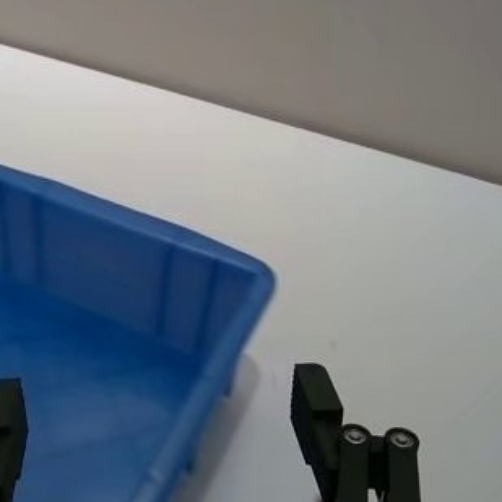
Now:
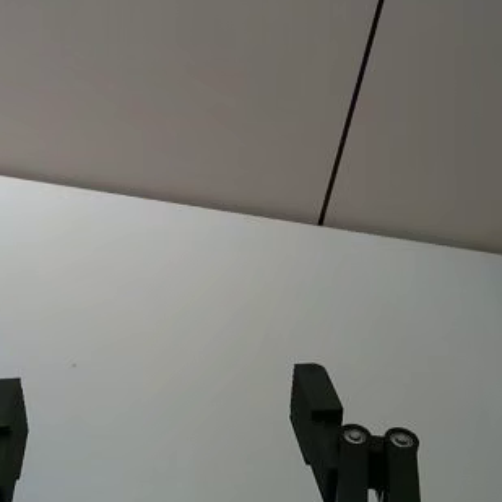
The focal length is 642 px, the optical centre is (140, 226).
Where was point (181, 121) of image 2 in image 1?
[478, 76]
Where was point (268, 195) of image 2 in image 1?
out of view
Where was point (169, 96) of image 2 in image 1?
[471, 45]
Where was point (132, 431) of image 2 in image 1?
hidden
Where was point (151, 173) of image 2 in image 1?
[423, 133]
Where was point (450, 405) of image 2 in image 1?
out of view
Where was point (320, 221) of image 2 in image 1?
out of view
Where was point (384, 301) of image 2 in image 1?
out of view
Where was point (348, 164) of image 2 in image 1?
out of view
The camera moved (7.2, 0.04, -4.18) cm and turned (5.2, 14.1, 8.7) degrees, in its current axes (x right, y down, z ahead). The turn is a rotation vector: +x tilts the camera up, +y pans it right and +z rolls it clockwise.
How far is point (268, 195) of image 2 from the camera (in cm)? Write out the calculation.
In image 1: out of view, so can't triangulate
Depth ~ 56.6 cm
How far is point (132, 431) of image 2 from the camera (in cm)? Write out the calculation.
In image 1: hidden, so can't triangulate
Depth ~ 36.6 cm
